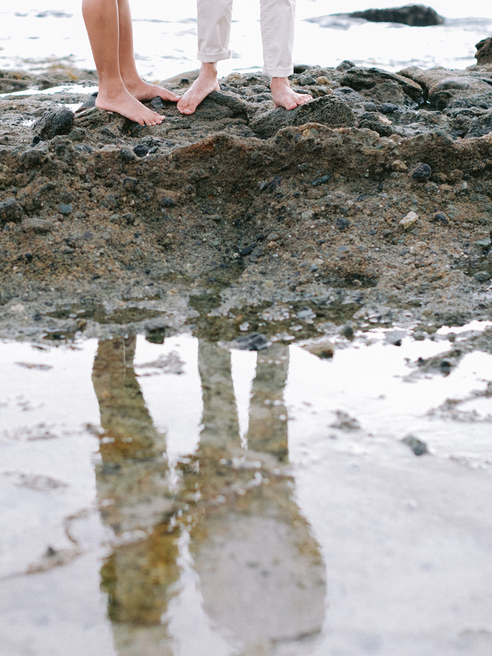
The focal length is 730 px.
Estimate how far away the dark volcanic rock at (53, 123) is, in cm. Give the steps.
Endpoints: (32, 128), (74, 118)
Actual span ≈ 16.7 cm
Apparent span = sqrt((74 - 32)^2 + (128 - 118)^2) = 43 px
Depth = focal length * actual span / apparent span = 730 * 16.7 / 43 = 283.5 cm
